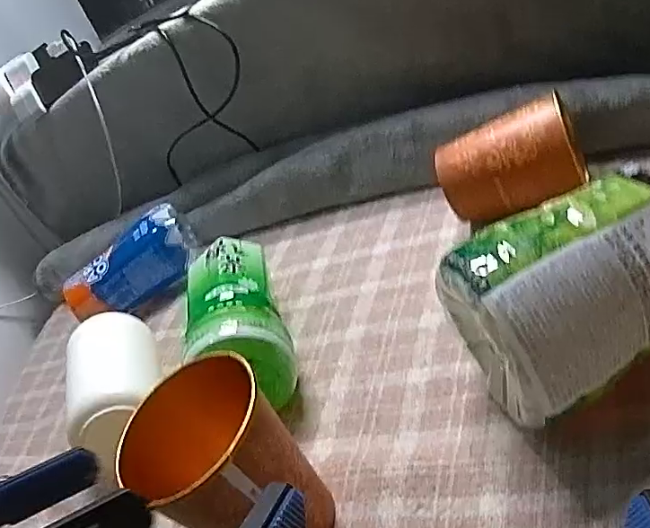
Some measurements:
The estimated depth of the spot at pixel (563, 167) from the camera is 291 mm.
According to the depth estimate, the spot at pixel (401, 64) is 409 mm from the camera.
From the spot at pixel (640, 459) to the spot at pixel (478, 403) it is 86 mm.
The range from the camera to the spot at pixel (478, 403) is 253 mm.
